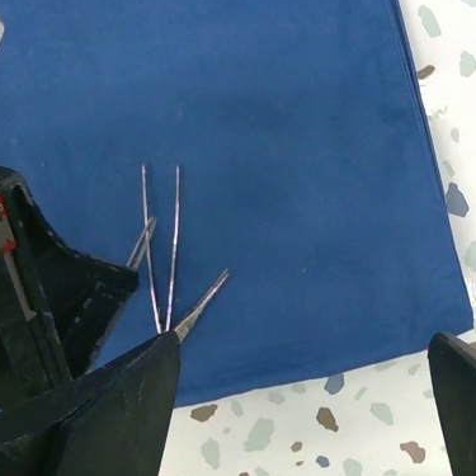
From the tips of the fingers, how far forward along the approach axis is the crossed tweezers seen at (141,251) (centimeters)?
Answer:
13.0
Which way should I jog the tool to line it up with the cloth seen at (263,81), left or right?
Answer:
left
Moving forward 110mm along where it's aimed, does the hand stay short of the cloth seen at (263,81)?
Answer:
Yes.
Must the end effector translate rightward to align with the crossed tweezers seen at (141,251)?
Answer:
No.
